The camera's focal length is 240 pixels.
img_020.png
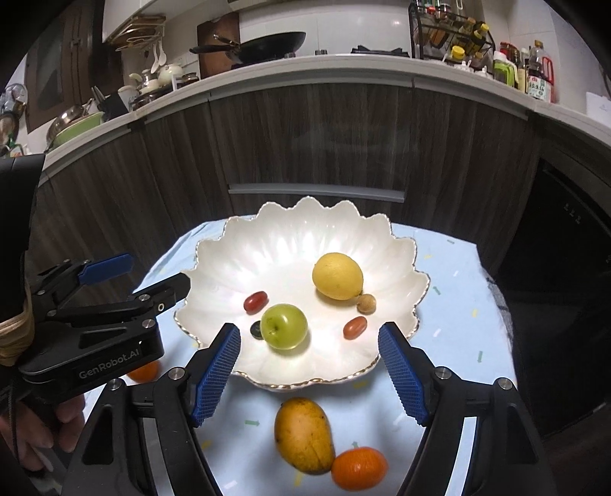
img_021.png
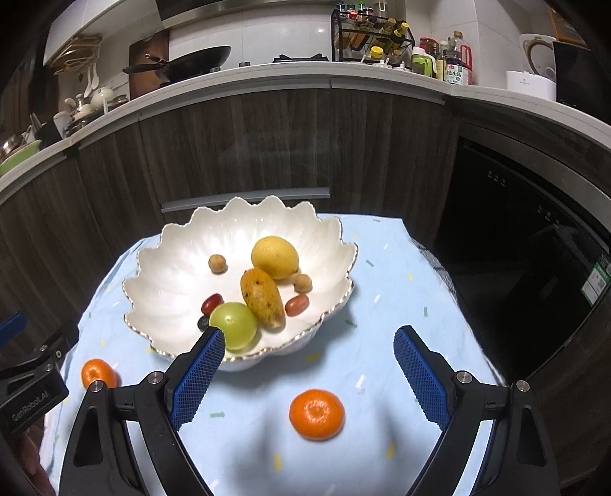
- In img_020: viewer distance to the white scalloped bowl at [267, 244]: 35.2 centimetres
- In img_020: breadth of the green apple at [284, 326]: 4.7 centimetres
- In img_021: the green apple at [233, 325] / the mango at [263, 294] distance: 4.4 centimetres
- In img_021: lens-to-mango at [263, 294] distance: 23.3 centimetres
